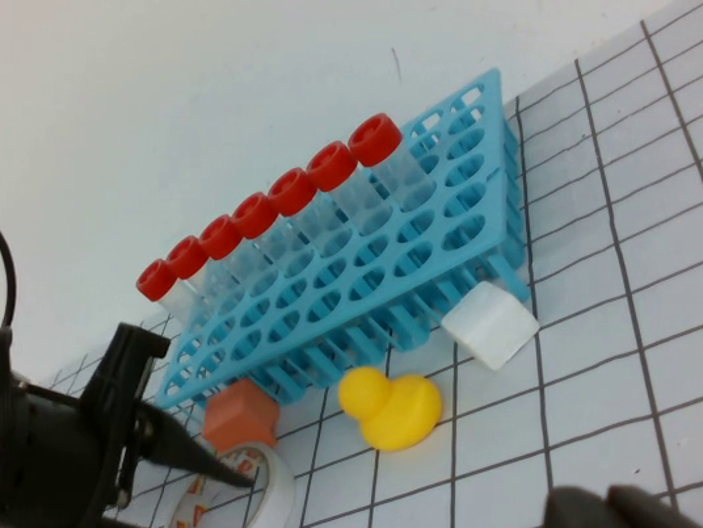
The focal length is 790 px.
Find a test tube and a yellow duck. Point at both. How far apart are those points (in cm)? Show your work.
Test tube: at (377, 145), depth ≈ 43.8 cm
Yellow duck: at (396, 413), depth ≈ 39.4 cm
Difference in the image plane ≈ 14.3 cm
Depth difference = 43.8 - 39.4 = 4.4 cm
Total distance = √(difference in the image plane² + depth difference²) = √(14.3² + 4.4²) = 15.0 cm
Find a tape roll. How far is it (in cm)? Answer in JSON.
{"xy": [251, 456], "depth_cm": 45.8}
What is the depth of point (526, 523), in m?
0.329
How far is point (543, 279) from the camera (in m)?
0.421
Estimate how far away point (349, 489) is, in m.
0.409
